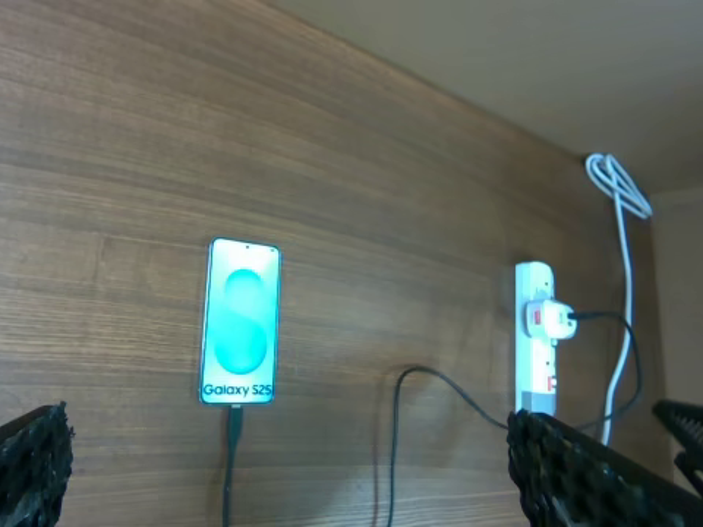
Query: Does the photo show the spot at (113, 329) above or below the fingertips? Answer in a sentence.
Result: The spot at (113, 329) appears above the fingertips in the photo.
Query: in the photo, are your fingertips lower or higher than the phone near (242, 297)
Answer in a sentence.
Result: The fingertips are lower in the photo.
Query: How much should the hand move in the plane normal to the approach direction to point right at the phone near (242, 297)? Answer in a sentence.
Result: Aligning the claw with the phone near (242, 297) in the tool frame takes 5.2 centimeters to the left and 14.6 centimeters down.
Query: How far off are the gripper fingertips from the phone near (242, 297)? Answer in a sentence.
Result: Distance from the claw tips to the phone near (242, 297) is estimated at 34.2 centimeters.
